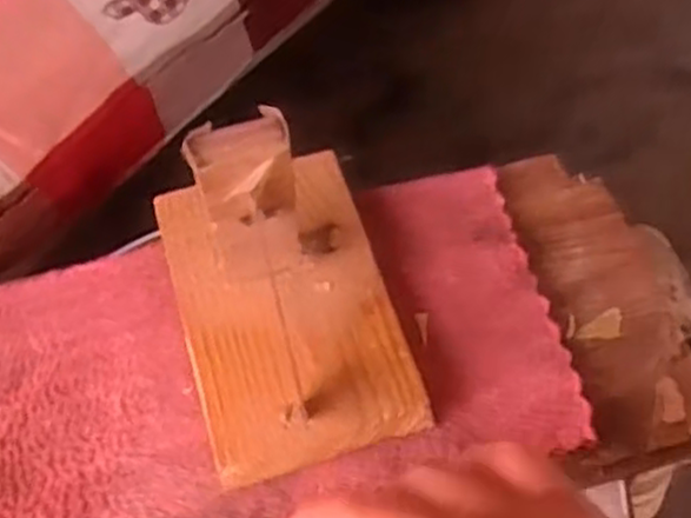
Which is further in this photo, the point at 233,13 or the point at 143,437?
the point at 233,13

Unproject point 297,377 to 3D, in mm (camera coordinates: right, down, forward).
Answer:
(-20, 50, 370)

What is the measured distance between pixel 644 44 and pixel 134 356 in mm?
704

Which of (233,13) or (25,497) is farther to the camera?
(233,13)

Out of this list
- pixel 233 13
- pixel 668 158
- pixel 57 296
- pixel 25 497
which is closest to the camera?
pixel 25 497

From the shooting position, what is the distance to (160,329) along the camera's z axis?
405 millimetres

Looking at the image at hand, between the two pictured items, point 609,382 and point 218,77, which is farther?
point 218,77

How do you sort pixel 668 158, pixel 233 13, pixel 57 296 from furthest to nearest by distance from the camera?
pixel 668 158 → pixel 233 13 → pixel 57 296

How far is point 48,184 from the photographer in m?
0.456

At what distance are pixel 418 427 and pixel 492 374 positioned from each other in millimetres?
42

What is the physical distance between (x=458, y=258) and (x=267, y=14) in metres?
0.214

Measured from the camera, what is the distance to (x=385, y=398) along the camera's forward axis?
14.31 inches

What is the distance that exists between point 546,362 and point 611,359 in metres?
0.031

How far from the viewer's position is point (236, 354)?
0.378 m

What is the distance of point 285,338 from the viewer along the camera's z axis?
38.0 centimetres

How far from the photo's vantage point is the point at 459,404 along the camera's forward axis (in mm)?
376

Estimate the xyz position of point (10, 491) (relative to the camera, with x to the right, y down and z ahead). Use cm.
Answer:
(-13.9, 9.7, 37.0)

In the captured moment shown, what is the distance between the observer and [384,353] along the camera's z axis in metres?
0.373

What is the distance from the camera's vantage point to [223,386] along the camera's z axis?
1.215 feet

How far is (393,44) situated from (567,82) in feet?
0.591

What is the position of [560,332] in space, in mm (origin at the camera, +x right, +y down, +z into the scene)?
(97, 33, 393)

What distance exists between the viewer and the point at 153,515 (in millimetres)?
359

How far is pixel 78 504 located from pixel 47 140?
181mm
